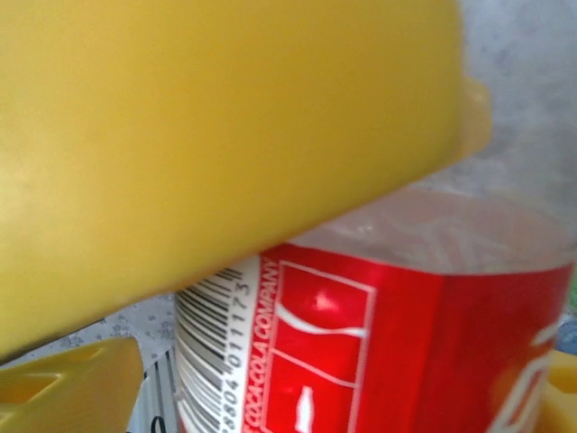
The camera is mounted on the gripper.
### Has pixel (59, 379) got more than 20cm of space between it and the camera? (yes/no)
No

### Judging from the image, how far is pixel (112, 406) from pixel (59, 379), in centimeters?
1.5

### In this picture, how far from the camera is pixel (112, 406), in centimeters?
7.9

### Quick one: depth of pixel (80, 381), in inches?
2.7

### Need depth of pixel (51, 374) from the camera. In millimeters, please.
71

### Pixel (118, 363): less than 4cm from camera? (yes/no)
No

